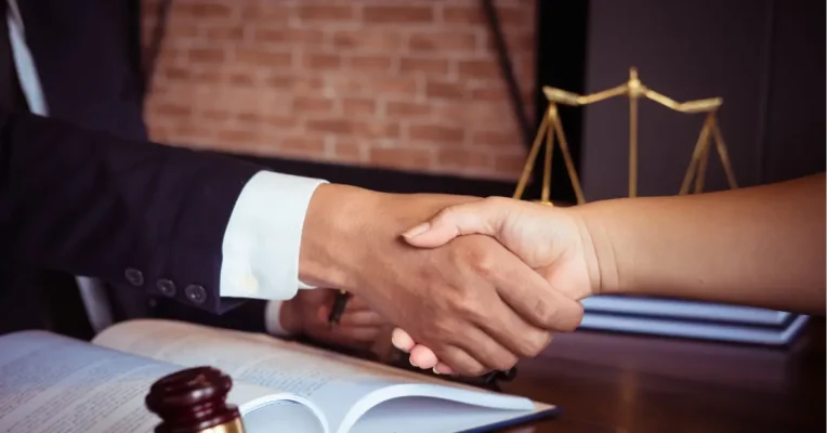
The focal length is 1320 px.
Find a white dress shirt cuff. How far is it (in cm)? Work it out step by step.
Pixel: (266, 237)
Endpoints: (248, 297), (285, 174)
Size in the image = sqrt((285 - 248)**2 + (297 - 174)**2) = 128 px
Real size ~ 7.7 cm
Depth = focal length * real size / size in the image = 1320 * 7.7 / 128 = 79.4 cm
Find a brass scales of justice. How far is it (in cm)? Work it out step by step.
Pixel: (634, 95)
Endpoints: (533, 143), (721, 134)
Size in the image = sqrt((721 - 533)**2 + (143 - 134)**2) = 188 px
Real size ~ 16.1 cm
Depth = focal length * real size / size in the image = 1320 * 16.1 / 188 = 113.0 cm
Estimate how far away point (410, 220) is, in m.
0.810
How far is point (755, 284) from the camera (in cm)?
76.6
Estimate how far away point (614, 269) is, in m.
0.815
